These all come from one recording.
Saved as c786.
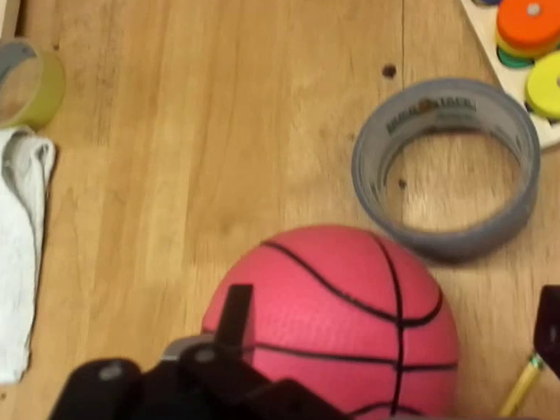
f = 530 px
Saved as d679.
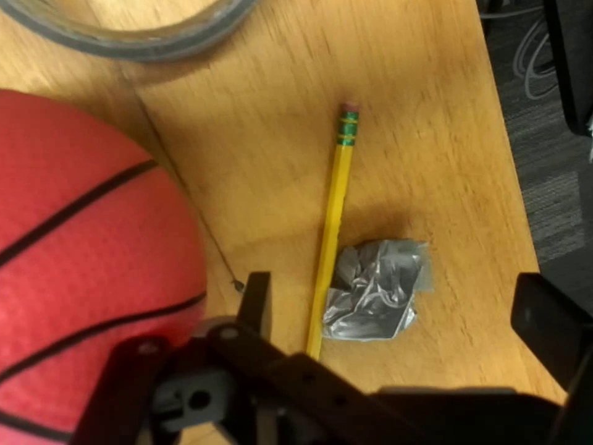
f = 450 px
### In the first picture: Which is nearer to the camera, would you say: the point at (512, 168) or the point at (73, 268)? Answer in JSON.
{"result": "point at (512, 168)"}

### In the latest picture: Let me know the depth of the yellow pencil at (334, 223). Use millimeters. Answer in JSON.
{"result_mm": 197}

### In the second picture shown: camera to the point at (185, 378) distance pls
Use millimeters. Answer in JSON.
{"result_mm": 110}

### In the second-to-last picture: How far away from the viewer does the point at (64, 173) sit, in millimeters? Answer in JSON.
{"result_mm": 432}

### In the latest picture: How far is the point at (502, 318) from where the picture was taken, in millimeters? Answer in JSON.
{"result_mm": 238}

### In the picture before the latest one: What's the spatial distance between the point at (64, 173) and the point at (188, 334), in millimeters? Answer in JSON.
{"result_mm": 178}

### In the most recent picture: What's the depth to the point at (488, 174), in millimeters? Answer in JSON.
{"result_mm": 211}

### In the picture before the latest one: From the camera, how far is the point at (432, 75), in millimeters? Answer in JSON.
{"result_mm": 321}

